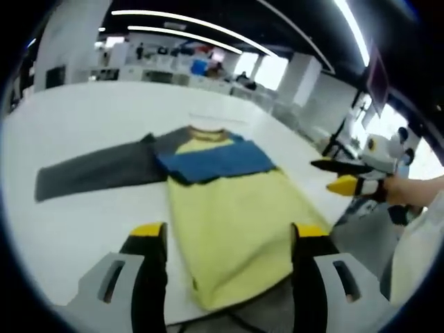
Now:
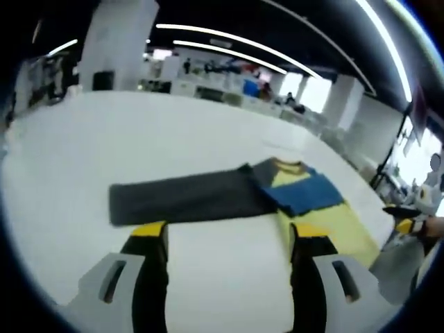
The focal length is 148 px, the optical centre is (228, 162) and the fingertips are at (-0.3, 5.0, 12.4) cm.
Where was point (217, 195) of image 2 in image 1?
[114, 165]
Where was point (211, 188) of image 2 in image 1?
[111, 159]
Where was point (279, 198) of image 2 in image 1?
[171, 164]
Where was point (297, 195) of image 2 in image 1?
[203, 162]
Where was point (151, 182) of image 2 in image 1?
[68, 160]
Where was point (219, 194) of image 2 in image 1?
[116, 165]
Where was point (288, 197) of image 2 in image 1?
[188, 164]
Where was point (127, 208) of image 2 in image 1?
[48, 185]
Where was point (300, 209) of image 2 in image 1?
[200, 177]
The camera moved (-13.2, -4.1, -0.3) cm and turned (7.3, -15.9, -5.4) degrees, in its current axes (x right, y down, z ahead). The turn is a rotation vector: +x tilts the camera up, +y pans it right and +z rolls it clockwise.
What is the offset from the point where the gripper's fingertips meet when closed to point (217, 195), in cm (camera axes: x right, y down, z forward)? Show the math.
Match in image 1: (114, 165)
Lens distortion: too large to triangulate
Estimated depth ≈ 27.8 cm
Right of the camera = (x - centre x) · depth / focal length = (217 - 228) · 27.8 / 148 = -2.1 cm
Down from the camera = (y - centre y) · depth / focal length = (195 - 162) · 27.8 / 148 = 6.2 cm
Offset = (right, down, depth) - fingertips = (-2.1, 6.2, 27.8) - (-0.3, 5.0, 12.4) = (-1.8, 1.2, 15.4) cm
Between the fingers? no
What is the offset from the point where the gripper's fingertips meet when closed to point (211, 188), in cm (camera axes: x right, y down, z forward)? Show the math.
Match in image 1: (111, 159)
Lens distortion: too large to triangulate
Estimated depth ≈ 28.9 cm
Right of the camera ≈ -3.2 cm
Down from the camera ≈ 5.2 cm
Offset = (right, down, depth) - fingertips = (-3.2, 5.2, 28.9) - (-0.3, 5.0, 12.4) = (-2.9, 0.2, 16.5) cm
Between the fingers? no
